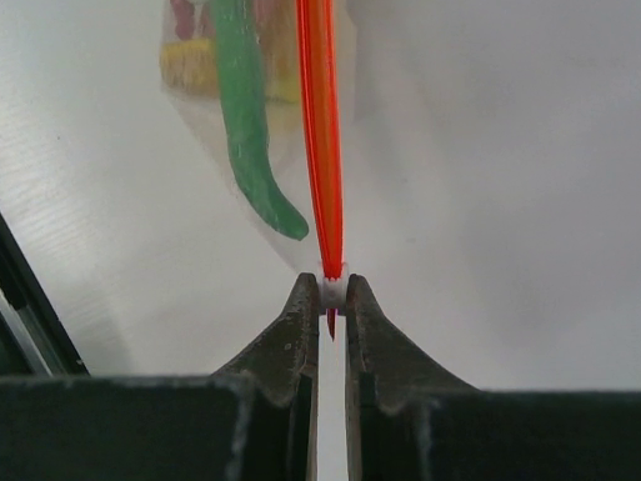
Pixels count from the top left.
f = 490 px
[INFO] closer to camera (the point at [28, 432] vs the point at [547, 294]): the point at [28, 432]
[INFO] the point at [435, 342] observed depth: 391 mm
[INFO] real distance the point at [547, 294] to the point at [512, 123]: 146 mm
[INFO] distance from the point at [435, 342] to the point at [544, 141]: 185 mm
